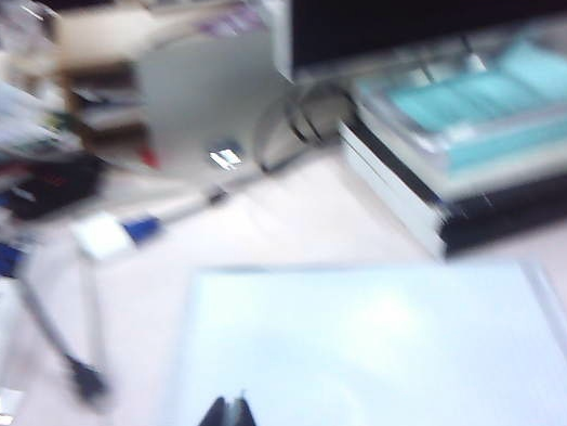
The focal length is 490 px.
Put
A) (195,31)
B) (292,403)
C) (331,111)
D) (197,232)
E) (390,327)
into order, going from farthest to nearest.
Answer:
(331,111) > (195,31) > (197,232) > (390,327) > (292,403)

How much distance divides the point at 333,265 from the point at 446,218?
4.50 inches

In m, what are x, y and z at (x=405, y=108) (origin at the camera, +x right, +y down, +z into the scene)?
(0.129, -0.110, 0.524)

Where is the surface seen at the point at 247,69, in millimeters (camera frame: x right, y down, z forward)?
(-43, -168, 578)

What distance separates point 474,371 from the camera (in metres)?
0.381

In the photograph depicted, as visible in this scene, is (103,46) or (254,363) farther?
(103,46)

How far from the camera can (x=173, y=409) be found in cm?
36.4

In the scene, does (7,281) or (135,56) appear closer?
(7,281)

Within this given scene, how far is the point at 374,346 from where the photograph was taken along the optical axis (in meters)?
0.402

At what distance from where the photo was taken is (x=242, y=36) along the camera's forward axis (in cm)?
55.2

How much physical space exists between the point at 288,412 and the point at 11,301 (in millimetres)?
259

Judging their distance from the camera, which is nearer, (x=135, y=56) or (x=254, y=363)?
(x=254, y=363)

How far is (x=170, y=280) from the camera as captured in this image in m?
0.470

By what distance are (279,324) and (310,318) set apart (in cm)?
2.7

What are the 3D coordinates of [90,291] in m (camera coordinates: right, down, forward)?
(-0.182, 0.074, 0.463)

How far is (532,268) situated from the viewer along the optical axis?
1.532 ft

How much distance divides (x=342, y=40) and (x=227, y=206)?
0.232m

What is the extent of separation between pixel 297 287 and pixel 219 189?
0.180 meters

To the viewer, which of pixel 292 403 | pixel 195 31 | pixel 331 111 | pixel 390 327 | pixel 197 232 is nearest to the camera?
pixel 292 403

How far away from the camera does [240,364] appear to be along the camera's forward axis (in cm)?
39.3

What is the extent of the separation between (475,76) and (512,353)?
333 mm

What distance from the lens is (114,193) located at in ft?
1.920

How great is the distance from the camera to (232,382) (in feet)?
1.247
